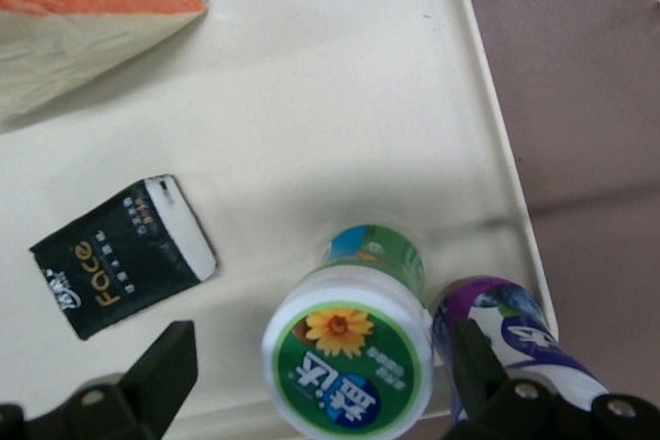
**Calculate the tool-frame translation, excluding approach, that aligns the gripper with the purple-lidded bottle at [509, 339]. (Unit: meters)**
0.062 m right and 0.002 m down in the tool frame.

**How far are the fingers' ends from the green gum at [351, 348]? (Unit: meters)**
I estimate 0.021 m.

